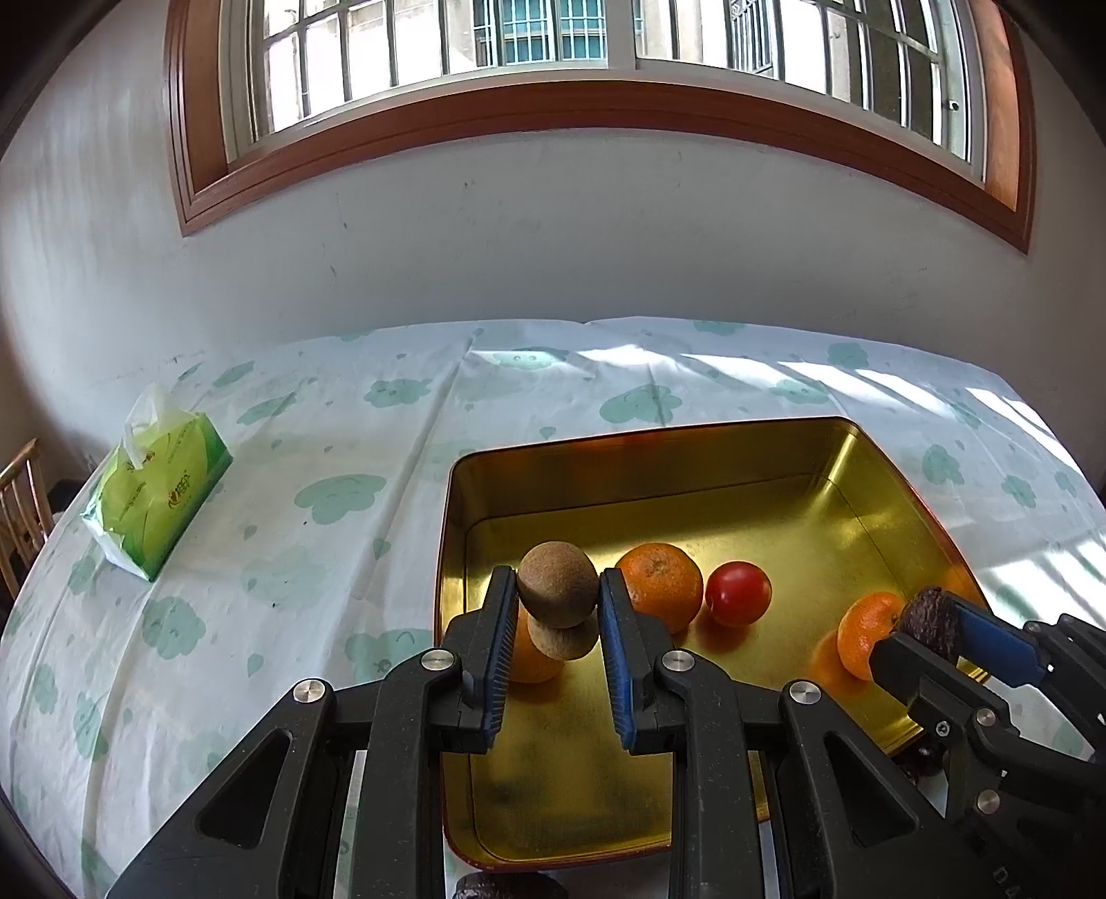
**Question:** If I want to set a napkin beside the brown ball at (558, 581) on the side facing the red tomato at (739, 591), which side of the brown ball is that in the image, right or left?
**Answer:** right

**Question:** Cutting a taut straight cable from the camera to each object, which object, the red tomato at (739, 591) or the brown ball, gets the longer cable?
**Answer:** the red tomato

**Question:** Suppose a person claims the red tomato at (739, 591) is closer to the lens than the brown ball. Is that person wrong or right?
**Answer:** wrong

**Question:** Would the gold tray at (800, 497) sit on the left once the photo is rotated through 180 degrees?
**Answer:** yes

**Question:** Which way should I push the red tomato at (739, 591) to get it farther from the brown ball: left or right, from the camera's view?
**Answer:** right

